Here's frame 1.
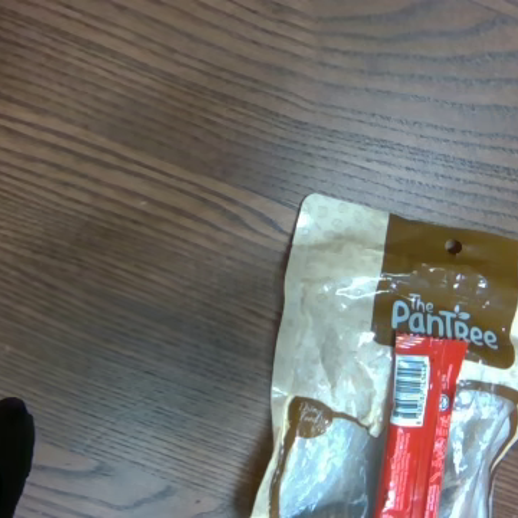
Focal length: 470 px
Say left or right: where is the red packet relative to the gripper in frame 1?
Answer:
Right.
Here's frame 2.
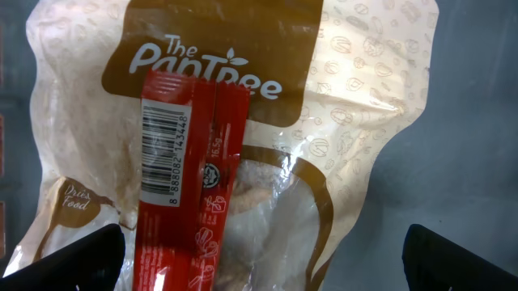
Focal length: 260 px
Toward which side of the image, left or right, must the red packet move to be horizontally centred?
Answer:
Right.
